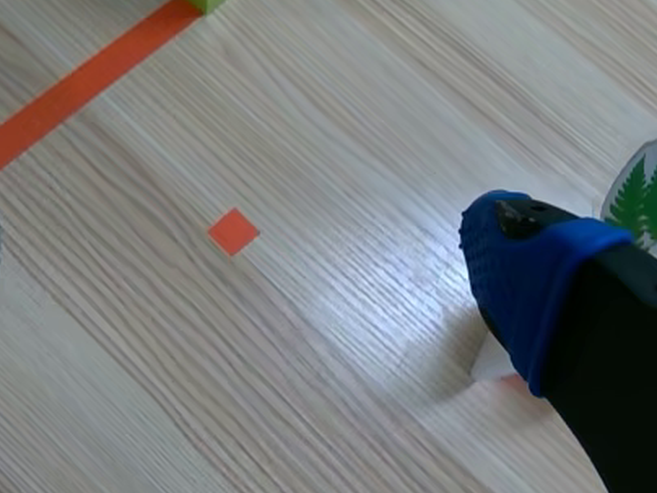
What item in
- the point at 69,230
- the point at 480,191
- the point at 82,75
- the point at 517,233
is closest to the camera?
the point at 517,233

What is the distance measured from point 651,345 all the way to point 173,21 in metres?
0.34

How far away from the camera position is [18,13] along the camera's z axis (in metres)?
0.34

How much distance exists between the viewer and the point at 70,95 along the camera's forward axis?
1.085 ft

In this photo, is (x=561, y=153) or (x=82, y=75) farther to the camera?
(x=561, y=153)

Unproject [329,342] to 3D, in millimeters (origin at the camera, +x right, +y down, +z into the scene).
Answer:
(0, 47, 323)

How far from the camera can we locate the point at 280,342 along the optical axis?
12.52 inches

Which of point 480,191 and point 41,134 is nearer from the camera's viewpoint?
point 41,134

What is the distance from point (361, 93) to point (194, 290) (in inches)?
5.89

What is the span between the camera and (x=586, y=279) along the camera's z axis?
89 millimetres

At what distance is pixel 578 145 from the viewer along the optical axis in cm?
38.8

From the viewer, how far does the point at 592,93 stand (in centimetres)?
40.2

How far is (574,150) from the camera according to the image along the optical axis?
0.39m

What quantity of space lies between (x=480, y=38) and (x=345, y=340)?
0.691 feet

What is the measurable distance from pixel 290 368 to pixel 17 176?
169 mm

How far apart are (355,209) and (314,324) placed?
0.07 m

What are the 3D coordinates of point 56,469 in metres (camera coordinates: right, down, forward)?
(-0.121, 0.099, 0.281)

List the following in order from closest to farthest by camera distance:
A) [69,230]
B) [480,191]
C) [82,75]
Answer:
[69,230], [82,75], [480,191]

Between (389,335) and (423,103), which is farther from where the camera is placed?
(423,103)

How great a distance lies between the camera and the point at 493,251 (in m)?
0.11

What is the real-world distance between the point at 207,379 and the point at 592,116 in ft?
0.92

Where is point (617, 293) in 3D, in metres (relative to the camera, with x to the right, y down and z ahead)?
(0.037, 0.006, 0.084)

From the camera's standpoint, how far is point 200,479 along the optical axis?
0.961ft
